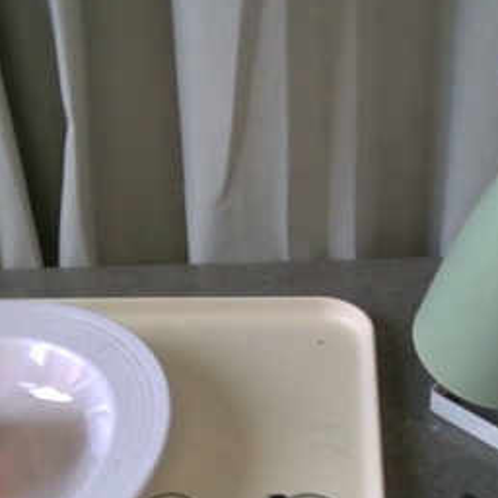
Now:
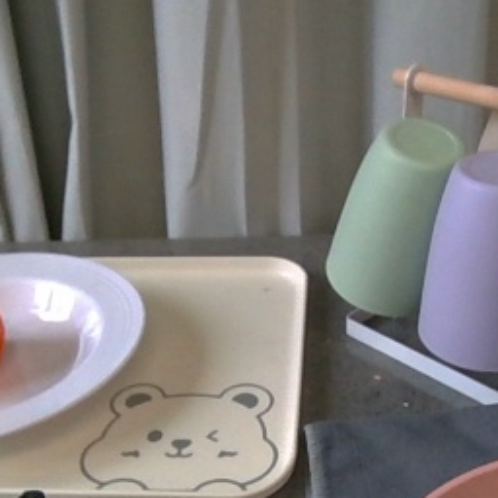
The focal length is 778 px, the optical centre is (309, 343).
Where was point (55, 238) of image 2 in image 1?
[50, 264]
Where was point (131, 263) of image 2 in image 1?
[147, 305]
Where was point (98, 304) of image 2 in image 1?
[107, 379]
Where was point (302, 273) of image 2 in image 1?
[366, 320]
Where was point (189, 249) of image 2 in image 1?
[218, 282]
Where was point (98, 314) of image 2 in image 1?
[107, 393]
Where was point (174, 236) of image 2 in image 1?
[197, 260]
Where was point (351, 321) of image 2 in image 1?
[437, 395]
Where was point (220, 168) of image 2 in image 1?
[256, 181]
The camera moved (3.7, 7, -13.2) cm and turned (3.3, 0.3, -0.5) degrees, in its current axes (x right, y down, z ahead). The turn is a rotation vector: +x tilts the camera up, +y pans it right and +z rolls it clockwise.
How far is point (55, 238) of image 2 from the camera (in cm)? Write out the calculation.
Same point in image 1: (50, 264)
Lens distortion: small
Without the rotation = (50, 264) rotated by (-3.3, -0.3, 0.5) degrees = (47, 307)
Parallax in y = 307 − 238 = 69 px
Pixels from centre = 307 − 343 = -36 px
Depth = (focal length × move down − pixels from centre × move ahead) / parallax = (778 × 7 − (-36) × (-13.2)) / 69 = (5446 − 475.2) / 69 = 4970.8 / 69 = 72.0 cm
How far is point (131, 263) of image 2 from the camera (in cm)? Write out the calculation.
Same point in image 1: (147, 305)
Lens distortion: small
Without the rotation = (147, 305) rotated by (-3.3, -0.3, 0.5) degrees = (143, 348)
Parallax in y = 348 − 263 = 85 px
Pixels from centre = 348 − 343 = 5 px
Depth = (focal length × move down − pixels from centre × move ahead) / parallax = (778 × 7 − 5 × (-13.2)) / 85 = (5446 − (-66)) / 85 = 5512 / 85 = 64.8 cm
